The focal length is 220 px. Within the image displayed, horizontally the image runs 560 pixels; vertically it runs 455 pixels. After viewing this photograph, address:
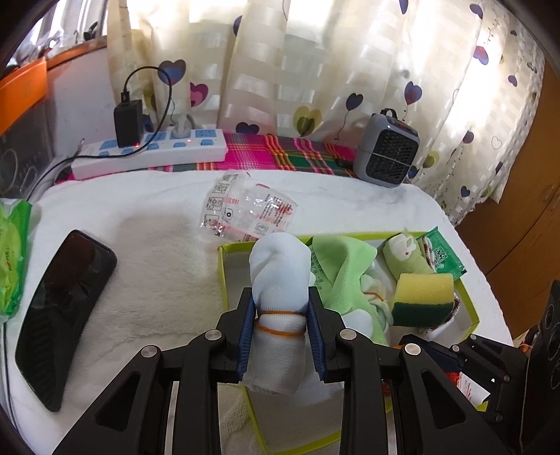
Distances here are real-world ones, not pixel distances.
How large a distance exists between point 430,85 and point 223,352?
0.618 meters

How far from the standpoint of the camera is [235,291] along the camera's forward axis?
0.166 m

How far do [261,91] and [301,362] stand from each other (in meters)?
0.388

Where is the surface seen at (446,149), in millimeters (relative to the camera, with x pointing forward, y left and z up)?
(497, -537, 282)

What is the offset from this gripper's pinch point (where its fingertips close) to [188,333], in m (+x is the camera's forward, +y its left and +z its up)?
(0.006, 0.066, -0.035)

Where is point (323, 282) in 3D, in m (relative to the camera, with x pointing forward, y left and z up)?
(0.151, -0.031, -0.032)

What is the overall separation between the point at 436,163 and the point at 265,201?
652mm

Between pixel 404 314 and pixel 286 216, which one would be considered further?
pixel 286 216

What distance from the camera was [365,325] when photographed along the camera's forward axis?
0.381ft

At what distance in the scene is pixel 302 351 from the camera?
9.4cm

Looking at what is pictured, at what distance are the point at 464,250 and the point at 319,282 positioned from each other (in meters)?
0.396

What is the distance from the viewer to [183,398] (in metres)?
0.045

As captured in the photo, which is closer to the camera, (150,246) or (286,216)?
(150,246)

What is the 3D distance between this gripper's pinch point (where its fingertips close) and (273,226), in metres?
0.102

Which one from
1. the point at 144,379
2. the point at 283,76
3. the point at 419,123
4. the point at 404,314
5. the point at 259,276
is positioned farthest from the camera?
the point at 419,123

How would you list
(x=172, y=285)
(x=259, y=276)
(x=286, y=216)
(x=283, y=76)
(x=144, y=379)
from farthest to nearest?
(x=283, y=76)
(x=286, y=216)
(x=172, y=285)
(x=259, y=276)
(x=144, y=379)

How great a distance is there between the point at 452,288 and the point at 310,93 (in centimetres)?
39.3

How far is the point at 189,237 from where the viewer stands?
0.187m

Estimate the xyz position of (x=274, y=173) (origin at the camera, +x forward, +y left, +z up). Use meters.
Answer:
(0.300, 0.008, 0.093)

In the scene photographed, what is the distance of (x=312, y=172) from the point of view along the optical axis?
33.5 cm

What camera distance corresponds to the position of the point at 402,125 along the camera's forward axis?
298mm

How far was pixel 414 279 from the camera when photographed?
13.0 cm

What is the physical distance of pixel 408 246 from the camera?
202mm

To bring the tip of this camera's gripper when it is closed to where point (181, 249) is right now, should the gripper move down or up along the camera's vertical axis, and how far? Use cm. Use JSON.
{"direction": "up", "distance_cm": 2.5}

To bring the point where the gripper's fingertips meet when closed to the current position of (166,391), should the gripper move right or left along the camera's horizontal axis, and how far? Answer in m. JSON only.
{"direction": "left", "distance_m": 0.041}

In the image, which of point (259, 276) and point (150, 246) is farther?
point (150, 246)

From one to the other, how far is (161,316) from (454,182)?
3.349 feet
